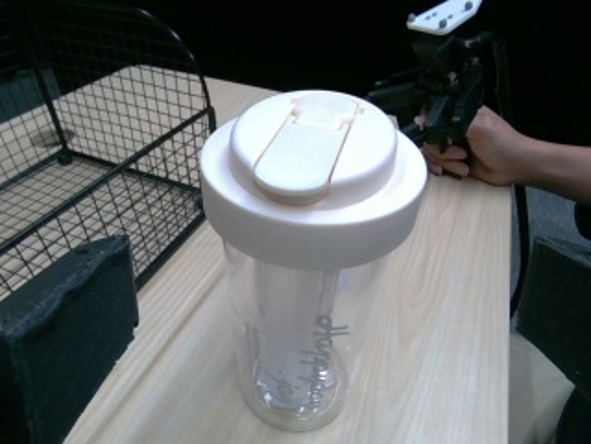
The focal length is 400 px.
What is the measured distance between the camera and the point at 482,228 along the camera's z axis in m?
0.379

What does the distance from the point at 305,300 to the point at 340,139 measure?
0.061m

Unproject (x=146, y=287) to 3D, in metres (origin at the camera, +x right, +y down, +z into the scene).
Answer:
(-0.117, 0.051, 0.312)

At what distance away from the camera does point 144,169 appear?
43.7 cm

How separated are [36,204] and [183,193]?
14.1cm

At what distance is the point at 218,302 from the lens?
11.98 inches

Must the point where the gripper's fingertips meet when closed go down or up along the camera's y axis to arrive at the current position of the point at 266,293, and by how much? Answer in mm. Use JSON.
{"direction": "down", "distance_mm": 20}

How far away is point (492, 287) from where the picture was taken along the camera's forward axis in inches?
12.74

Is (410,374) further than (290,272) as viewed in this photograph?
Yes

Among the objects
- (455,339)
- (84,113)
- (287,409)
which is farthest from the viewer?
(84,113)

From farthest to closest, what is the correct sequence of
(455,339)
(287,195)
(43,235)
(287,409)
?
(43,235)
(455,339)
(287,409)
(287,195)

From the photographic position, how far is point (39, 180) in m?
0.414

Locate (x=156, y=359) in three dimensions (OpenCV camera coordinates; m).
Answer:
(-0.093, 0.092, 0.265)

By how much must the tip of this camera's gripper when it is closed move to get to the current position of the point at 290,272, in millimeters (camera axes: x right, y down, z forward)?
(-10, 11, 31)

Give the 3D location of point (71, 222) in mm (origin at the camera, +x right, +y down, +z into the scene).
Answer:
(-204, 1, 360)

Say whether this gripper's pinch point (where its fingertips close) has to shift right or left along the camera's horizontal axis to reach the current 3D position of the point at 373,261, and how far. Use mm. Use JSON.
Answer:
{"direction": "right", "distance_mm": 21}

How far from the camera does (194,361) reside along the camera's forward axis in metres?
0.266

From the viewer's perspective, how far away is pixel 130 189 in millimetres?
404

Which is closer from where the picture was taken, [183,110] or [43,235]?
[43,235]

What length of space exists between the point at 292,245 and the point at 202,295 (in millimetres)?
202

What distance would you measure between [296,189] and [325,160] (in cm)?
1.8

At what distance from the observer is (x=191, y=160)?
455mm

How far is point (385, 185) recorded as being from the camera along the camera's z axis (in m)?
0.136

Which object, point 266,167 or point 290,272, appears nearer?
point 266,167

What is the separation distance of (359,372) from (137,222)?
0.772ft

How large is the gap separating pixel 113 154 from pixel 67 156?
0.156 feet

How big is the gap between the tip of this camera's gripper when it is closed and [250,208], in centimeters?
2.8
